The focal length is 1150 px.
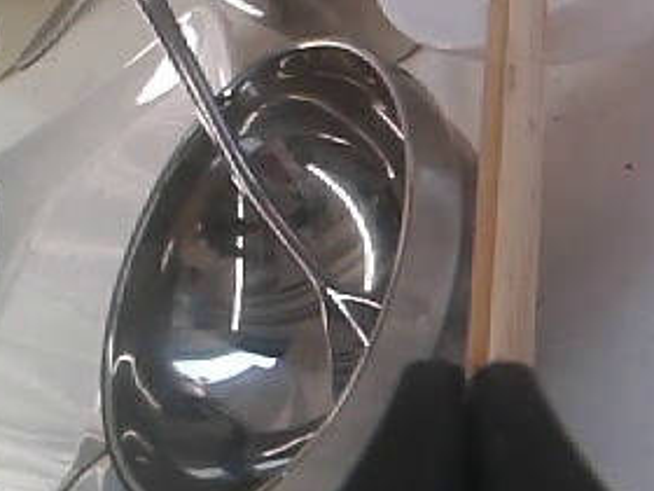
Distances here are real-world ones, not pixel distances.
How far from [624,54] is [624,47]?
0.036 metres

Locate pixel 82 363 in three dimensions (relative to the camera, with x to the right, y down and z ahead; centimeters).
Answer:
(-10.5, 5.1, 52.0)

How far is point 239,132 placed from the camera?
1.273ft

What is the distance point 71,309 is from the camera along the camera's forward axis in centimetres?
55.0

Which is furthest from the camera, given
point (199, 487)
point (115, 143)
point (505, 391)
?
point (115, 143)

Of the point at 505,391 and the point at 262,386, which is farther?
the point at 262,386

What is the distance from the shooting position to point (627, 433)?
11.19 inches

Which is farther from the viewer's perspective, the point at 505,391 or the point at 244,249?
the point at 244,249

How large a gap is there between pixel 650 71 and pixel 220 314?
162mm

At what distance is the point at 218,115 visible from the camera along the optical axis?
367 millimetres

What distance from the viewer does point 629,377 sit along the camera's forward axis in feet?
0.952

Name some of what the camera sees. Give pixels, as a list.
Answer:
- wooden chopsticks [503, 54]

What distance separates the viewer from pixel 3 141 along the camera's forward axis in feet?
2.435

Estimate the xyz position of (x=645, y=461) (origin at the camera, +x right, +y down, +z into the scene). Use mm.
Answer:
(77, 52, 276)

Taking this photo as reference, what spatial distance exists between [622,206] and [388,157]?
0.074m

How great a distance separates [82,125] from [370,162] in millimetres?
299

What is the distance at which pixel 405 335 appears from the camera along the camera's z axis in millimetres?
282

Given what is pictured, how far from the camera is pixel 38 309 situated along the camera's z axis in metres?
0.573
